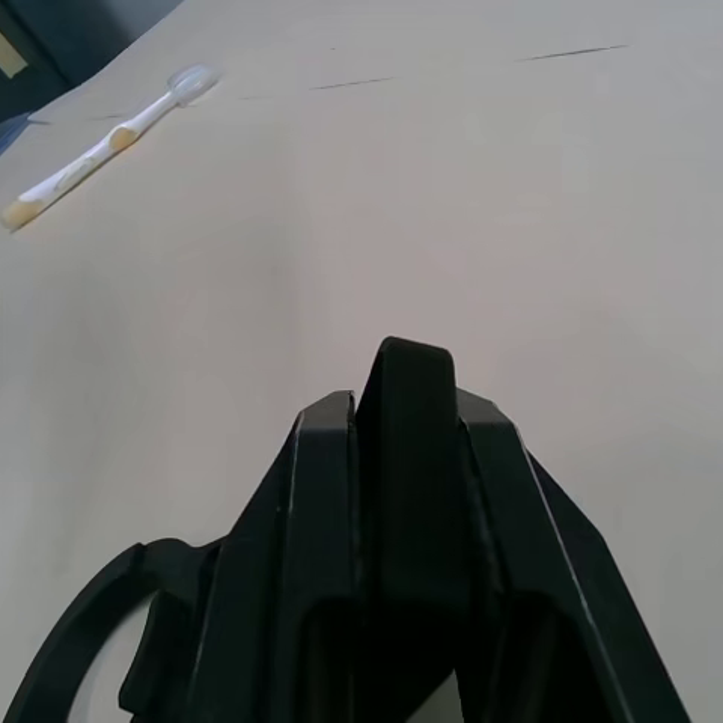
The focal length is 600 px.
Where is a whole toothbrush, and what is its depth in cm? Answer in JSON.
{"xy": [103, 146], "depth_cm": 43.2}
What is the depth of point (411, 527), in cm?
6.1
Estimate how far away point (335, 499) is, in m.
0.064
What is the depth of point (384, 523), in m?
0.061
